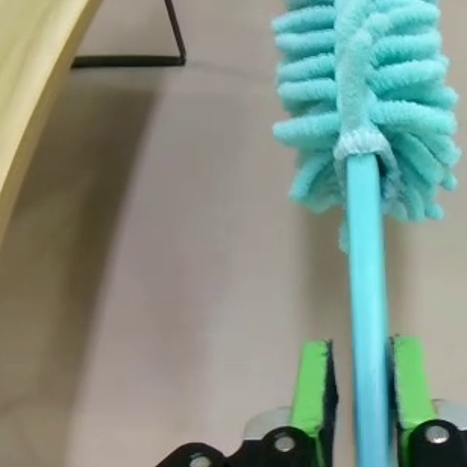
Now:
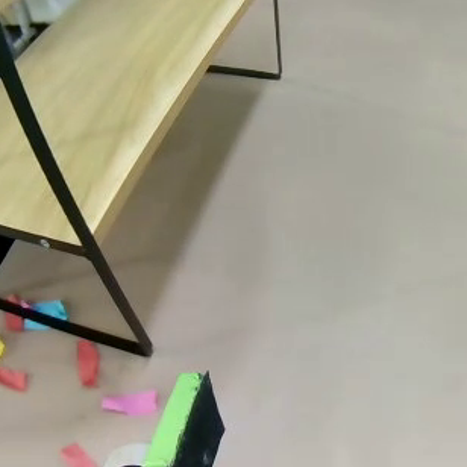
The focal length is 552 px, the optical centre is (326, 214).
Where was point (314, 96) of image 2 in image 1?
[238, 88]
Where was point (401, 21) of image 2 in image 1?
out of view
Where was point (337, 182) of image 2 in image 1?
[286, 236]
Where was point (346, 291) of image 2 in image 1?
hidden
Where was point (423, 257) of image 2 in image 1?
[426, 348]
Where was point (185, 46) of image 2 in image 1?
[5, 101]
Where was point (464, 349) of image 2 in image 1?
out of view
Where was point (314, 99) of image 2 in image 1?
[239, 93]
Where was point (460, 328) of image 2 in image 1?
out of view
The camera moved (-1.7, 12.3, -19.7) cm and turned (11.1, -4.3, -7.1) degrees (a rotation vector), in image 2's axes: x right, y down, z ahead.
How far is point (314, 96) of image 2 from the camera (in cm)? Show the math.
In image 1: (238, 88)
Lens distortion: small
Corrected for the turn = (238, 88) rotated by (-11.1, 4.3, 7.1) degrees = (291, 190)
Shift in y = 190 − 96 = 94 px
Pixels from centre = 190 − 214 = -24 px
Depth = (focal length × move down − pixels from centre × move ahead) ÷ shift = (552 × 12.3 − (-24) × (-19.7)) ÷ 94 = (6789.6 − 472.8) ÷ 94 = 6316.8 ÷ 94 = 67.2 cm
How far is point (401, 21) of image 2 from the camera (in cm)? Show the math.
In image 1: out of view, so can't triangulate
Depth ≈ 79.1 cm
